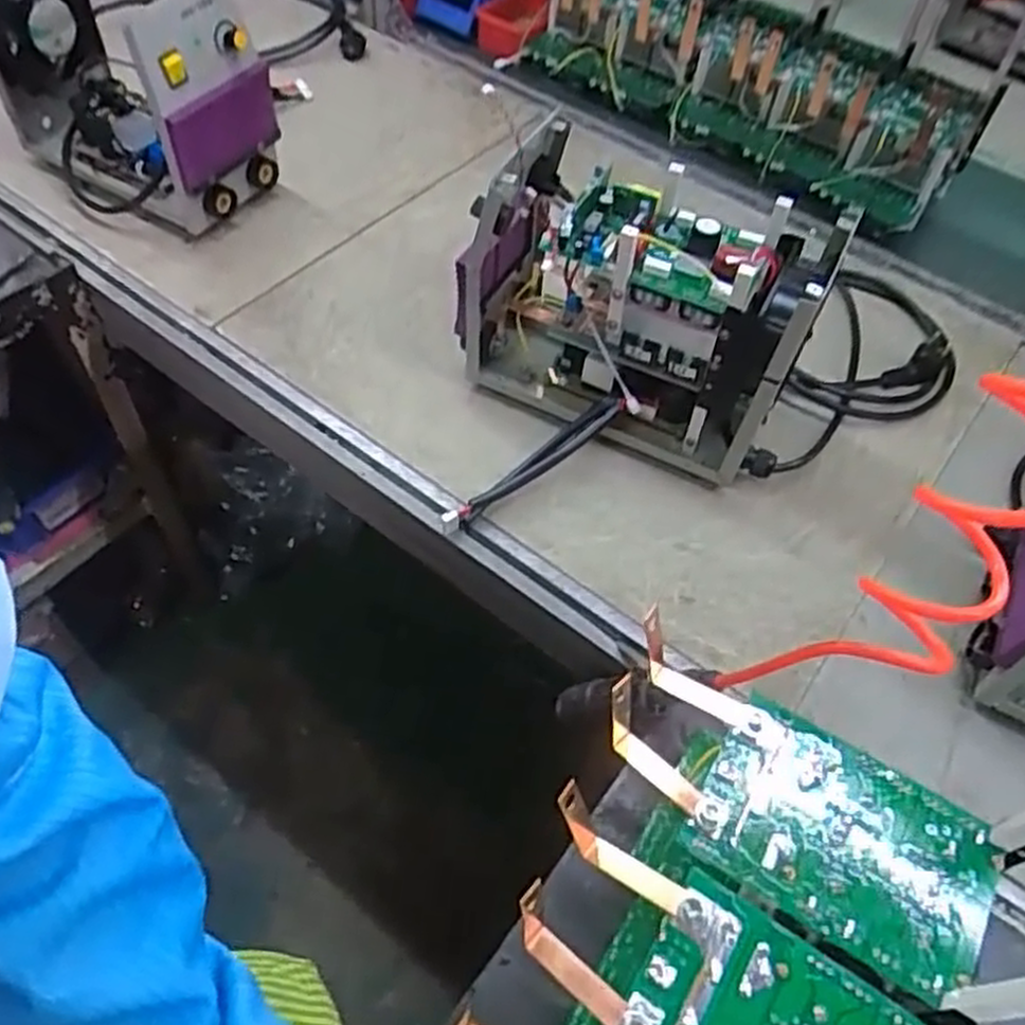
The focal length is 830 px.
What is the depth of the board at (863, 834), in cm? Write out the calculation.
Edges: (707, 768), (985, 936)
Physical size ≈ 18.9 cm
Apparent size = √((985 − 707)² + (936 − 768)²) = 325 px
Distance from the camera = focal length × physical size / apparent size = 830 × 18.9 / 325 = 48.3 cm
